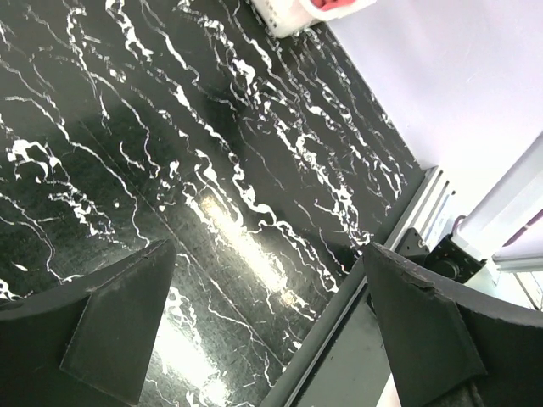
The distance between the lens and point (x=243, y=308) is 0.411 m.
Looking through the camera, point (x=483, y=205) is about 0.429 m away.
Relative to the camera, point (x=159, y=28) sits at a depth of 0.440 m.
In camera coordinates, point (x=366, y=262) has a depth of 0.149 m.
The camera is separated from point (x=50, y=253) by 0.314 m.
Weighing point (x=144, y=149) against point (x=435, y=348) for camera distance, the nearer is point (x=435, y=348).
